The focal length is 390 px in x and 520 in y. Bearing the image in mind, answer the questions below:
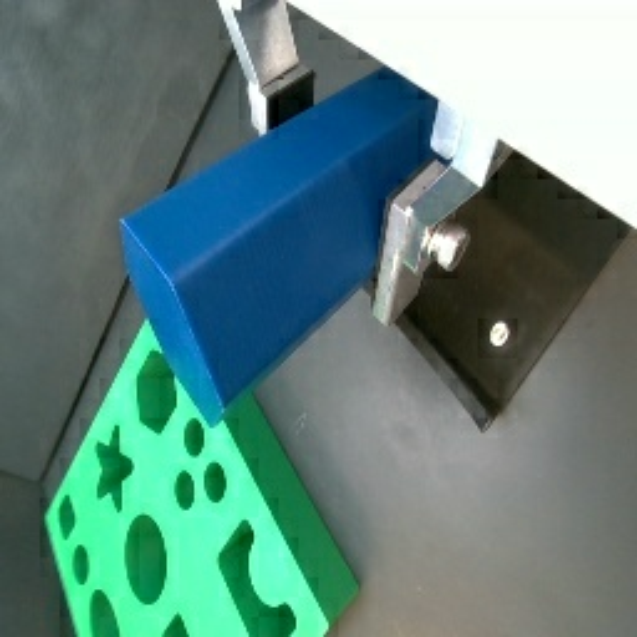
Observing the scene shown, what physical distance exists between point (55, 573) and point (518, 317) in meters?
0.511

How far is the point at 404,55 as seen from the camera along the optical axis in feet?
0.259

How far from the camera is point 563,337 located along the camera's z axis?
0.738ft

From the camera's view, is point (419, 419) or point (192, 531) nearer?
point (419, 419)

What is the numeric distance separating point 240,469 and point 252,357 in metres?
0.185

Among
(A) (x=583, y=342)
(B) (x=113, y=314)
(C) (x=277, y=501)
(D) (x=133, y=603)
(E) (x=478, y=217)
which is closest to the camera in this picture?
(A) (x=583, y=342)

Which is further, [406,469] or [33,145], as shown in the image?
[33,145]

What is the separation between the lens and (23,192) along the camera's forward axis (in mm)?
376

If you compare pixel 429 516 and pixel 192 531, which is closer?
pixel 429 516

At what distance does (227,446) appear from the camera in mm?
280

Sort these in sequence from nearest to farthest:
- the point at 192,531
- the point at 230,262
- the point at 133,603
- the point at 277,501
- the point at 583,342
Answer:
the point at 230,262 → the point at 583,342 → the point at 277,501 → the point at 192,531 → the point at 133,603

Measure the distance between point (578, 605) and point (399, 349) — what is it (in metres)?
0.147

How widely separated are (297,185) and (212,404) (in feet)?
0.168

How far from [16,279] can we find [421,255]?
1.463 ft

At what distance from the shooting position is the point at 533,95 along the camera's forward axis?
62 millimetres

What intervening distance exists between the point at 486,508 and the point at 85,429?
0.426 m

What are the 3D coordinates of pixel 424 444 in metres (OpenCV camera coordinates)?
(0.076, 0.062, 0.261)

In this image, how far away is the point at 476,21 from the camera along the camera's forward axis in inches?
2.56

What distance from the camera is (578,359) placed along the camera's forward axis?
221 millimetres

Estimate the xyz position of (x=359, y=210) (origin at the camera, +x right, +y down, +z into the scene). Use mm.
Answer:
(15, -26, 124)

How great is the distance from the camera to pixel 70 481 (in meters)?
0.374

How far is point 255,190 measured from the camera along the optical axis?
108mm

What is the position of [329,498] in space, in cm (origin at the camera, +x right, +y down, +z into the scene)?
(1.4, 10.0, 29.2)
